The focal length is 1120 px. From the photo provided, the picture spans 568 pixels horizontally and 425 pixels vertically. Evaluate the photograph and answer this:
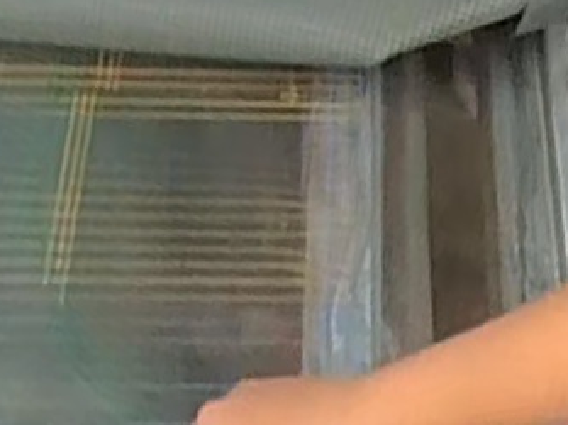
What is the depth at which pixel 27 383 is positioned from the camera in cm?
61.5

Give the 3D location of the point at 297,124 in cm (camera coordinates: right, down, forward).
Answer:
(0.9, -5.4, 68.8)

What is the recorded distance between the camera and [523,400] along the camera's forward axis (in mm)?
435

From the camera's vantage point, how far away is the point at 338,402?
479mm

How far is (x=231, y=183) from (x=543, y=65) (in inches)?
8.02

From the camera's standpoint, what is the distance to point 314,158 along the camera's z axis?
677mm

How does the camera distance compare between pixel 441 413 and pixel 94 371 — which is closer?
pixel 441 413

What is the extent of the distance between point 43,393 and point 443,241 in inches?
39.67

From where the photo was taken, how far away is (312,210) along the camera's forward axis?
2.171ft

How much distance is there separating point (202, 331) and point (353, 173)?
130mm

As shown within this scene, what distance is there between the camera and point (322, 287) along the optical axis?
0.637m

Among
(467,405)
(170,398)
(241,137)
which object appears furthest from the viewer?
(241,137)

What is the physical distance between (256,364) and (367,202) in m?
0.119

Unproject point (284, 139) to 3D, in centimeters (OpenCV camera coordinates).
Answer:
(0.0, -4.4, 68.4)

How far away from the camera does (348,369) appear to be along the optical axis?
0.616m

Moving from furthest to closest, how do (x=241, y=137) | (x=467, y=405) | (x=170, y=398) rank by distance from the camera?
(x=241, y=137), (x=170, y=398), (x=467, y=405)

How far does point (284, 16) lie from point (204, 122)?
0.275 feet

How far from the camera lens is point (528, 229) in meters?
0.665

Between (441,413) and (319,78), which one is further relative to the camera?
(319,78)

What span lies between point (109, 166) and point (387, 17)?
185 millimetres

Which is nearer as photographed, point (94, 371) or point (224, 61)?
point (94, 371)

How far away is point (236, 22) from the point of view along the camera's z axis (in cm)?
66.3

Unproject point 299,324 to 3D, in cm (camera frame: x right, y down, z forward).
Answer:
(0.9, 6.2, 62.7)
